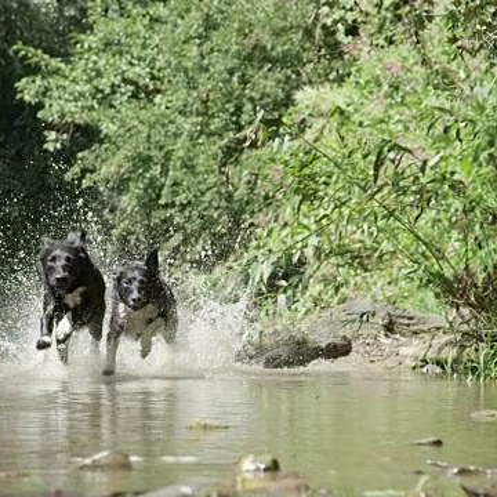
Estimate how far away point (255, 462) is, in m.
11.558
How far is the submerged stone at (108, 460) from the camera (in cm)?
1181.7
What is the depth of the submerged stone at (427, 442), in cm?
1338.5
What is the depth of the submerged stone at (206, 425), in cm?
1494.7
